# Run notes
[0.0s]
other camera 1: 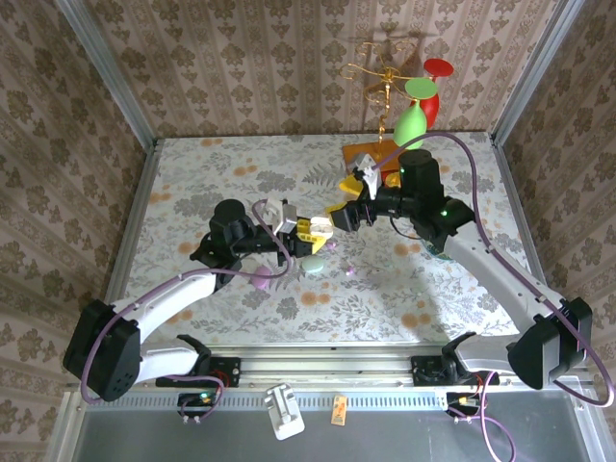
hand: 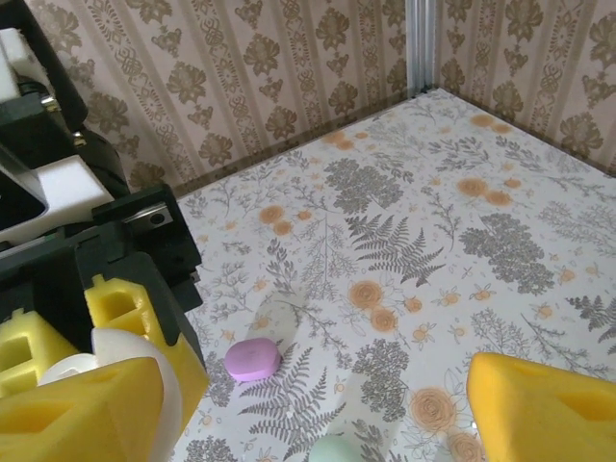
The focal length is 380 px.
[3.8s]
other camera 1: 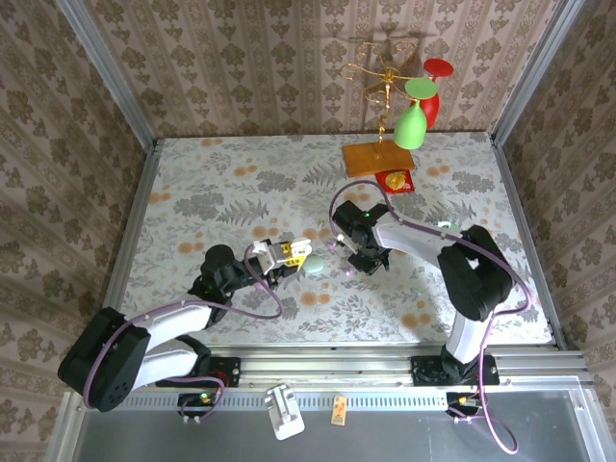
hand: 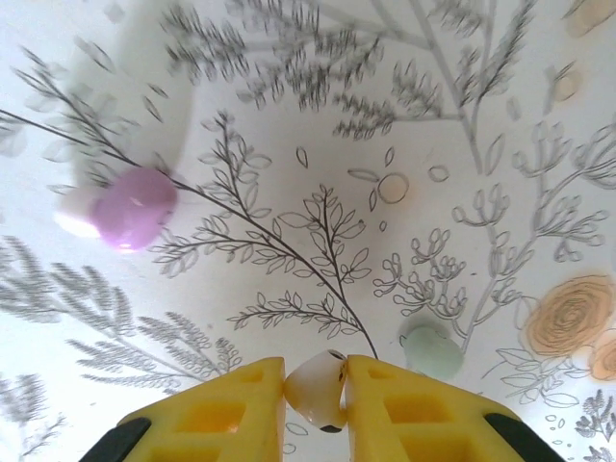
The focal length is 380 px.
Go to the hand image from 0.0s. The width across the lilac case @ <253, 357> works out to 4.3 cm.
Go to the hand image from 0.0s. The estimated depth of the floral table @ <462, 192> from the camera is 54.7 cm.
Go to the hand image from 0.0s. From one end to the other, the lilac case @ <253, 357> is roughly 6.3 cm.
